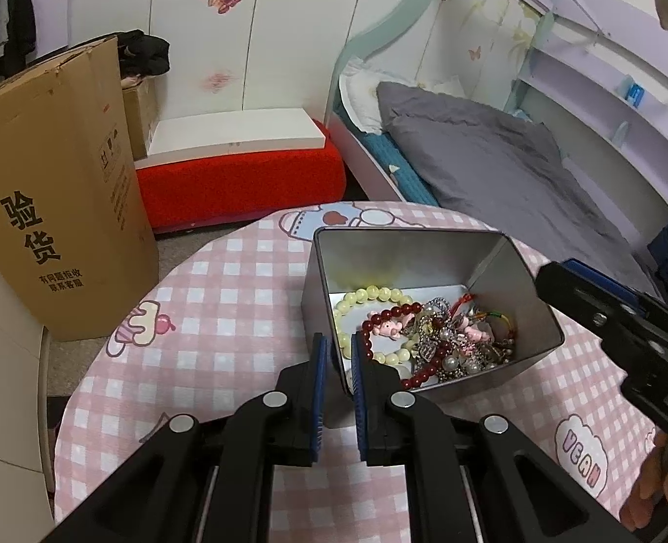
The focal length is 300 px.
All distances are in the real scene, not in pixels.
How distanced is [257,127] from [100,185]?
664 millimetres

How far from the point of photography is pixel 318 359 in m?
0.103

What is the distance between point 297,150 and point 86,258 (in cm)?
76.6

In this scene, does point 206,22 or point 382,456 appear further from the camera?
point 206,22

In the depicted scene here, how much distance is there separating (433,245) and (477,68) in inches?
64.21

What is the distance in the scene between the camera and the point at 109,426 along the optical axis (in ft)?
0.410

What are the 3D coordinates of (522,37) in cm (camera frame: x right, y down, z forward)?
(106.0, -131.3, 106.6)

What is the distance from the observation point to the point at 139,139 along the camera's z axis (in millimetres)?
742

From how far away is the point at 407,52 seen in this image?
1.086 metres

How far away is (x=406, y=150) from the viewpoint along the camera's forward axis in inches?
36.45

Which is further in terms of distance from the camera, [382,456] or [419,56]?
[419,56]

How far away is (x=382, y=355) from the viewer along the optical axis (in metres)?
0.187

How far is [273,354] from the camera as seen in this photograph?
0.181 metres

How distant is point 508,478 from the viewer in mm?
47

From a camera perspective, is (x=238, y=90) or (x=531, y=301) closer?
(x=531, y=301)

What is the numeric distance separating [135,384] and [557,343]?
0.259 meters

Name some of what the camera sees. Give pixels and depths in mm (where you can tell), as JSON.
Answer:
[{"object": "dark red bead bracelet", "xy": [387, 328]}, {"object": "pale yellow bead bracelet", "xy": [376, 297]}, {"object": "metal tin", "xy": [410, 256], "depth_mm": 193}, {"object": "round table", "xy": [219, 306], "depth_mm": 194}]

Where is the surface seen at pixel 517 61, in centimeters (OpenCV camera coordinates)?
(106.2, -121.7, 120.1)
